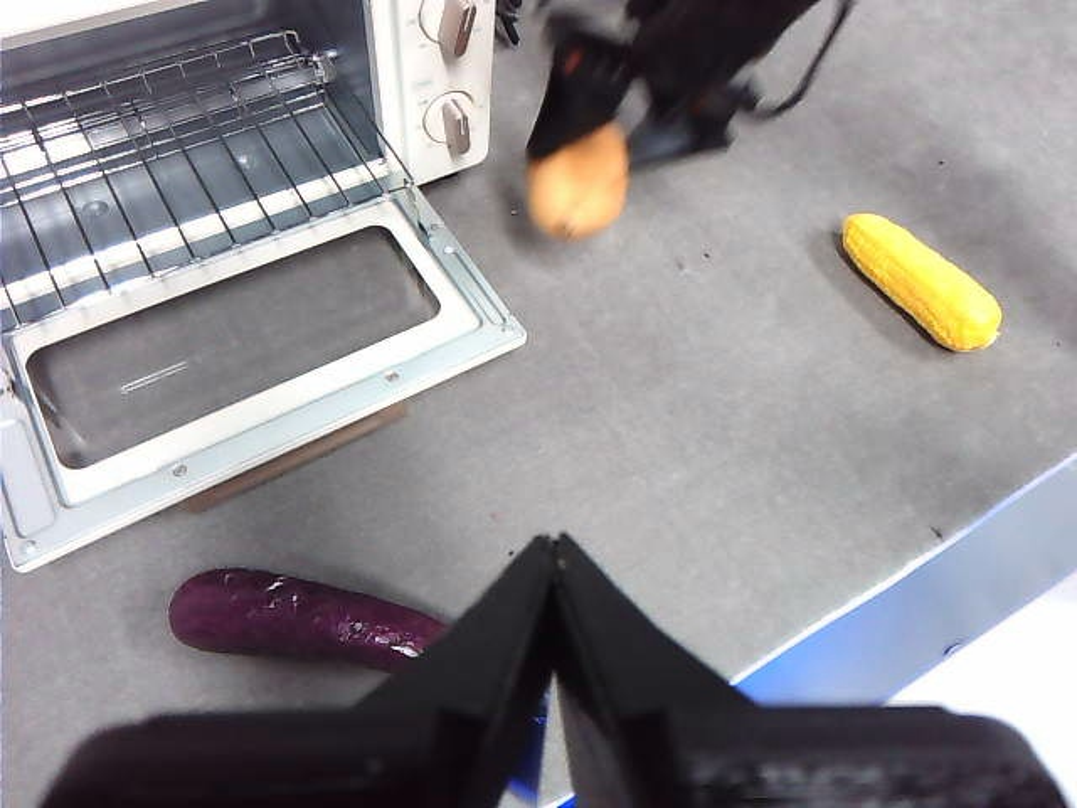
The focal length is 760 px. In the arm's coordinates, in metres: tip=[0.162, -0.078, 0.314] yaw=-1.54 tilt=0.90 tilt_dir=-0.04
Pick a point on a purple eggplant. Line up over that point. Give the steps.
Purple eggplant: pixel (226, 610)
Where the gripper would land: (498, 781)
Gap right in the image ≈ -0.141 m
Gap up in the image ≈ 0.074 m
Image right, in the arm's axes = (cos(yaw), sin(yaw)) = (cos(-1.54), sin(-1.54)) = (0.031, -1.000)
Image up, in the arm's axes = (-sin(yaw), cos(yaw)) = (1.000, 0.031)
Move = gap right · image right + gap up · image up = -0.141 · (0.031, -1.000) + 0.074 · (1.000, 0.031) = (0.070, 0.143) m
Target = tip + move = (0.162, -0.078) + (0.070, 0.143) = (0.232, 0.065) m
Length of the move = √(0.070² + 0.143²) = 0.159 m
Lined up before moving (within 0.02 m)? 0.159 ≥ 0.02, so no
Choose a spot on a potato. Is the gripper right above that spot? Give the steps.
Potato: pixel (578, 186)
Where the gripper would land: (498, 781)
Gap right in the image ≈ 0.040 m
Gap up in the image ≈ 0.350 m
Image right, in the arm's axes = (cos(yaw), sin(yaw)) = (cos(-1.54), sin(-1.54)) = (0.031, -1.000)
Image up, in the arm's axes = (-sin(yaw), cos(yaw)) = (1.000, 0.031)
Move = gap right · image right + gap up · image up = 0.040 · (0.031, -1.000) + 0.350 · (1.000, 0.031) = (0.351, -0.029) m
Target = tip + move = (0.162, -0.078) + (0.351, -0.029) = (0.513, -0.107) m
Length of the move = √(0.351² + (-0.029)²) = 0.352 m
Lined up (within 0.02 m)? 0.352 ≥ 0.02, so no
